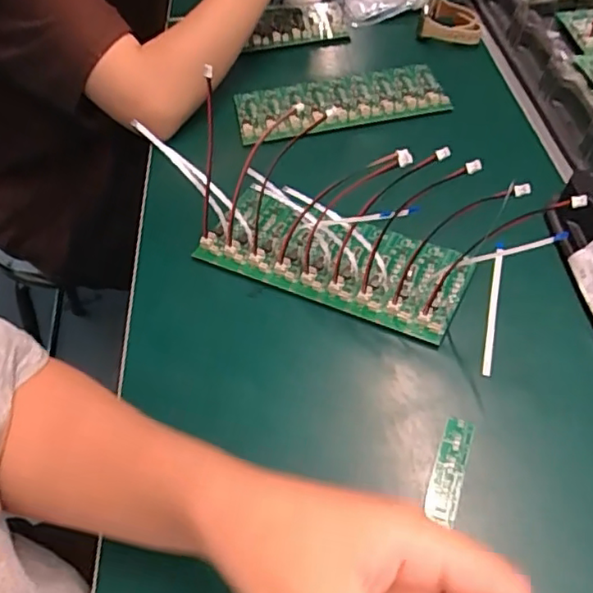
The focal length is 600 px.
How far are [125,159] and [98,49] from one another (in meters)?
0.11

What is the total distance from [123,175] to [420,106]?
30.9cm

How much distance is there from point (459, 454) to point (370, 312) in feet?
0.37

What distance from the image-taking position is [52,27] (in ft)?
1.69

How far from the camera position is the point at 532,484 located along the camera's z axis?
34.1 centimetres

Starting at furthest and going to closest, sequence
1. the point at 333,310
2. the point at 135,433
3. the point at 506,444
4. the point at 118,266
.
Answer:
the point at 118,266, the point at 333,310, the point at 506,444, the point at 135,433

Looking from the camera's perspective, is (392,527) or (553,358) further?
(553,358)

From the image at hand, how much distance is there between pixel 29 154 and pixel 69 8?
18.2 cm

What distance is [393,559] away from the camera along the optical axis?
20.0 cm

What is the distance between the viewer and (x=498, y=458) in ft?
1.16

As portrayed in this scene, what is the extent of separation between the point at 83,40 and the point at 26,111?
0.385 ft

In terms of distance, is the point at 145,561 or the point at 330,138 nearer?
the point at 145,561

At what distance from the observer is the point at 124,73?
1.754ft

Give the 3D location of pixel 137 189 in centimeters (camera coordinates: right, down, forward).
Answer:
(-16.9, -11.4, 63.8)

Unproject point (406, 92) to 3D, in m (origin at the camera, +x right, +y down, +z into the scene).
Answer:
(0.104, -0.194, 0.566)

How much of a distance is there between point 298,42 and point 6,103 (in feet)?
1.01

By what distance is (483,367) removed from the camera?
37.4 centimetres

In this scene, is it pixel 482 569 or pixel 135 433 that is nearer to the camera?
pixel 482 569

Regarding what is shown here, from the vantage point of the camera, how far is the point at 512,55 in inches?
23.31

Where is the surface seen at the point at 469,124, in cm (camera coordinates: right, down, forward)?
(15.9, -15.8, 54.7)

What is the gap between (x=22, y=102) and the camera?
591 millimetres

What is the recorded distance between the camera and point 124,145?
1.927 feet

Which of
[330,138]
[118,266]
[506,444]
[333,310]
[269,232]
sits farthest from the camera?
[118,266]
